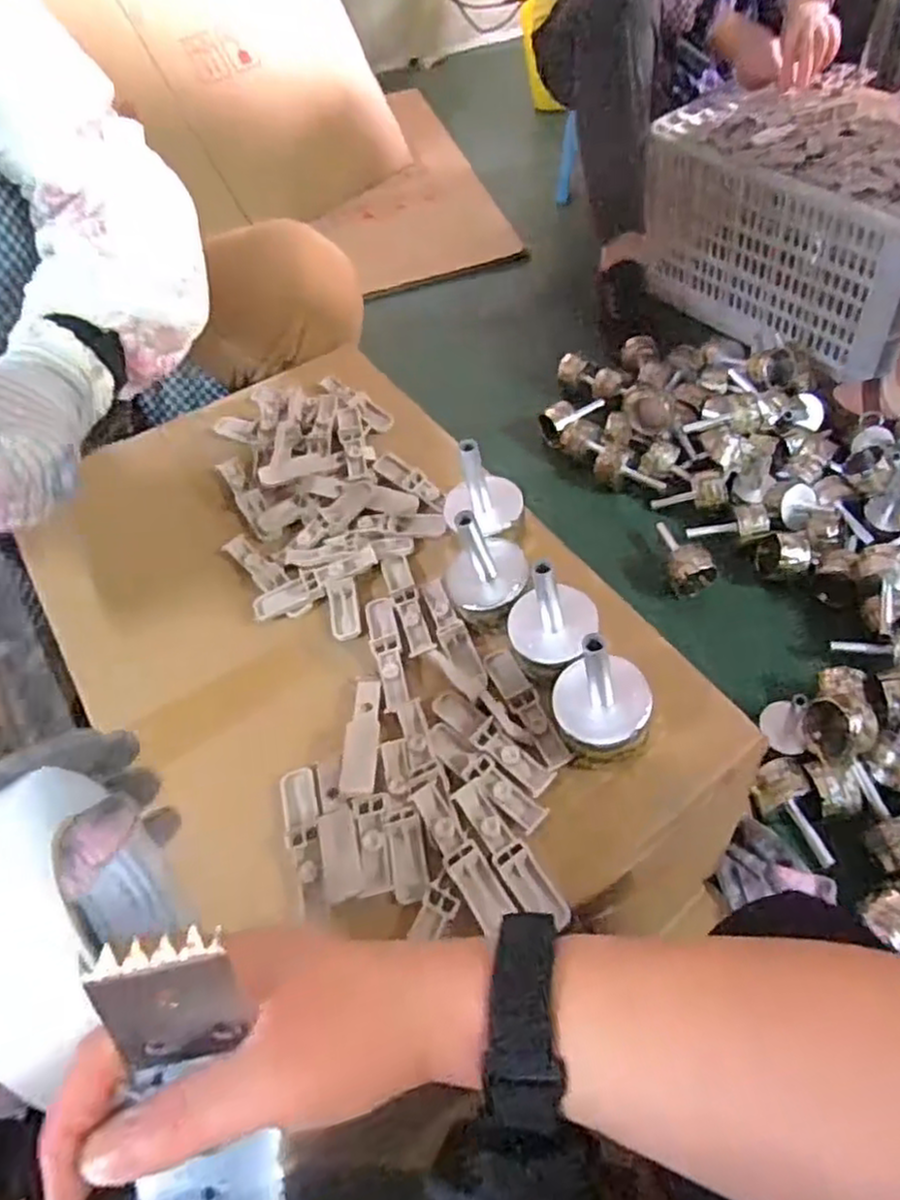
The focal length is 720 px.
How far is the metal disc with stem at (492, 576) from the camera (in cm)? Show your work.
Edge pixels: (455, 528), (529, 582)
Real size ~ 6.5 cm
Apparent size = sqrt((529 - 455)**2 + (582 - 528)**2) = 92 px
Depth = focal length * real size / apparent size = 720 * 6.5 / 92 = 50.9 cm
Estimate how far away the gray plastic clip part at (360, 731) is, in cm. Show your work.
Edge pixels: (368, 679), (355, 798)
Real size ~ 8.0 cm
Apparent size = sqrt((368 - 355)**2 + (798 - 679)**2) = 120 px
Depth = focal length * real size / apparent size = 720 * 8.0 / 120 = 48.0 cm
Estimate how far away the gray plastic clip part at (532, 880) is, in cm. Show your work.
Edge pixels: (504, 849), (561, 930)
Real size ~ 5.7 cm
Apparent size = sqrt((561 - 504)**2 + (930 - 849)**2) = 99 px
Depth = focal length * real size / apparent size = 720 * 5.7 / 99 = 41.5 cm
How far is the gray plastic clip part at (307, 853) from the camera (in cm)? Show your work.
Edge pixels: (298, 769), (313, 920)
Real size ~ 9.4 cm
Apparent size = sqrt((313 - 298)**2 + (920 - 769)**2) = 152 px
Depth = focal length * real size / apparent size = 720 * 9.4 / 152 = 44.5 cm
